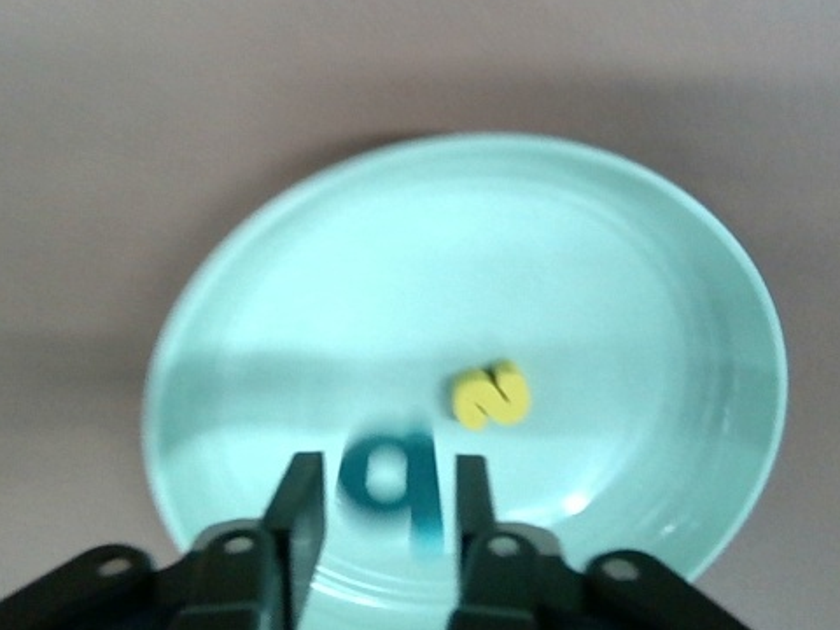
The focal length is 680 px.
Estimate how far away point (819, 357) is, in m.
0.24
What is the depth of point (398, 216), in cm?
19.7
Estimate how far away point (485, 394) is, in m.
0.22
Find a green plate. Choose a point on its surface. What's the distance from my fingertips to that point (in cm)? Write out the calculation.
Where the fingertips would meet: at (392, 496), depth ≈ 16.4 cm
Green plate: at (429, 259), depth ≈ 20.7 cm
Forward = object depth - fingertip depth = 20.7 - 16.4 = 4.3 cm
Right of the fingertips ≈ 0.9 cm
Down from the fingertips ≈ -5.7 cm
Straight-line distance = √(forward² + right² + down²) = √(4.3² + 0.9² + (-5.7)²) = 7.2 cm
